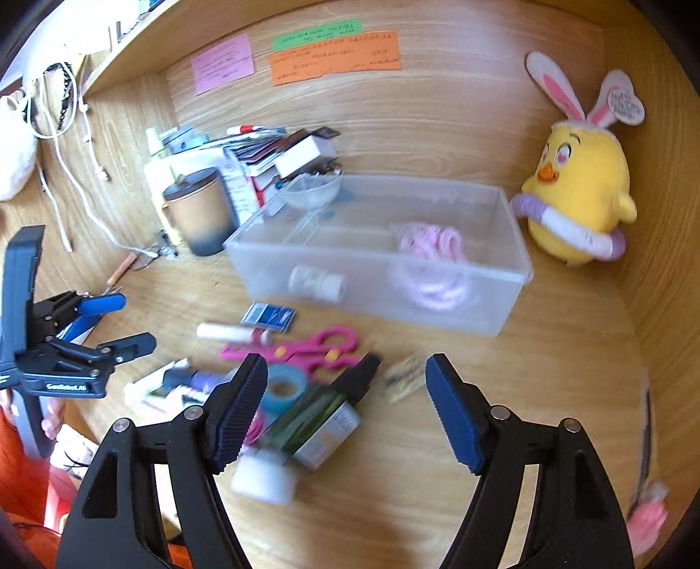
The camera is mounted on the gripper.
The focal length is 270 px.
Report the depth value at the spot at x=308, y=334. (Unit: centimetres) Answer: Around 24.2 cm.
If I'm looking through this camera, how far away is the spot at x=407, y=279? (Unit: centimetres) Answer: Around 19.8 cm.
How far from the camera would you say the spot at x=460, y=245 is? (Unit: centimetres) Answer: Around 26.8 cm.
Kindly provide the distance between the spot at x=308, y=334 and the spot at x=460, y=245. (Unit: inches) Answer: Around 7.2 in.
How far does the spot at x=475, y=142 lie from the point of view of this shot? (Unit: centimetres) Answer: Around 31.8 cm.
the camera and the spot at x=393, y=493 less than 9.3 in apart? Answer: Yes.
